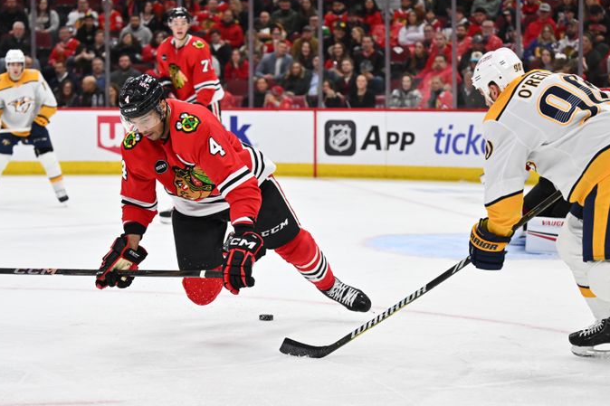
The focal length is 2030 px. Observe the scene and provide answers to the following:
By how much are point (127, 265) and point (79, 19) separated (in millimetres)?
15245

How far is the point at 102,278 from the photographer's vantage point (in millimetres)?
6415

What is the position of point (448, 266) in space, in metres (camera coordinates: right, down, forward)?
(0.70, 0.31, 9.86)

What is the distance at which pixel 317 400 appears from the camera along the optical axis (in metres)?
5.42

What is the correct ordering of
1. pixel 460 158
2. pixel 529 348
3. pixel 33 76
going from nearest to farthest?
pixel 529 348 → pixel 33 76 → pixel 460 158

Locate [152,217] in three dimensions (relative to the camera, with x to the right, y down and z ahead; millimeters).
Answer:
(-512, 49, 6825)

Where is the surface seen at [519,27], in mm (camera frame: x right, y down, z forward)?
(1928, -1575, 18242)

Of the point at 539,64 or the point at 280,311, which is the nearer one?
the point at 280,311

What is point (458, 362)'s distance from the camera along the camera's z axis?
20.5 feet

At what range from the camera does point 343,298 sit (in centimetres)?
741

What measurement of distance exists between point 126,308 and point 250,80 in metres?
12.1

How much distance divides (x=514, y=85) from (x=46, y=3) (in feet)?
52.3

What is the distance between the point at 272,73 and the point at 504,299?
11878 millimetres

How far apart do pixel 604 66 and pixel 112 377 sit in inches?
470

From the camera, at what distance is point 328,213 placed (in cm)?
1417

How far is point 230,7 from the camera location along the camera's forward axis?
20.9m

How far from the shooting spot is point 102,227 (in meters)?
12.9

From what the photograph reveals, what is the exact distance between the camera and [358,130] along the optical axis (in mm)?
19174

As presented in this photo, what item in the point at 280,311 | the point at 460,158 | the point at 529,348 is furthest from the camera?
the point at 460,158

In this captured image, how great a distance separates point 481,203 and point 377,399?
9908mm

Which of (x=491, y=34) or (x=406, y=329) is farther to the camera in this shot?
(x=491, y=34)

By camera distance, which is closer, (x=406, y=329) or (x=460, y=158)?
(x=406, y=329)

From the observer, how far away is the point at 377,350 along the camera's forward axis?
6530 millimetres
